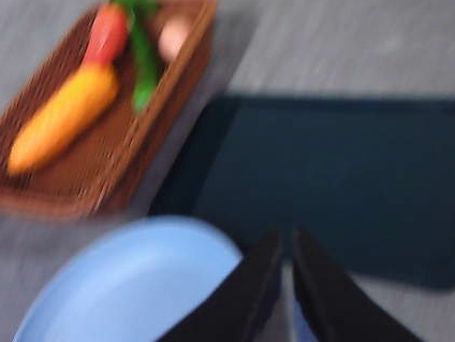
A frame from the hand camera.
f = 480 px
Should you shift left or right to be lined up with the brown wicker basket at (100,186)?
left
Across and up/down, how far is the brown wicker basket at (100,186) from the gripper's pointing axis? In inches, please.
5.7 to the left, 4.4 down
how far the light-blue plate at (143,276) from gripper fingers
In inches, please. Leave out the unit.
11.7
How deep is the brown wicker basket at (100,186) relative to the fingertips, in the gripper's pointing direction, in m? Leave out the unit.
0.235
